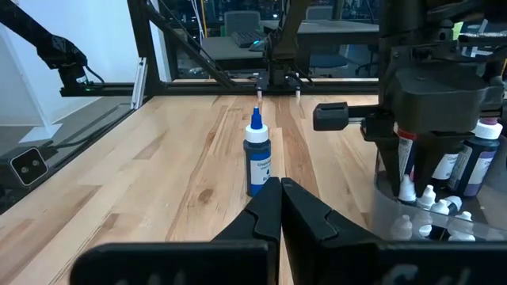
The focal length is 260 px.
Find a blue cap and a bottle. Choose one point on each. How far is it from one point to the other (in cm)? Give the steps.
Blue cap: pixel (256, 125), depth ≈ 30.3 cm
Bottle: pixel (256, 142), depth ≈ 30.4 cm
Difference across the image ≈ 2.0 cm
Depth difference = 30.4 - 30.3 = 0.1 cm
Distance = sqrt(difference across the image^2 + depth difference^2) = sqrt(2.0^2 + 0.1^2) = 2.0 cm
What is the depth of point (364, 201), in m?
0.333
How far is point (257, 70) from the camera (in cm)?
100.3
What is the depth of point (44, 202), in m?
0.340
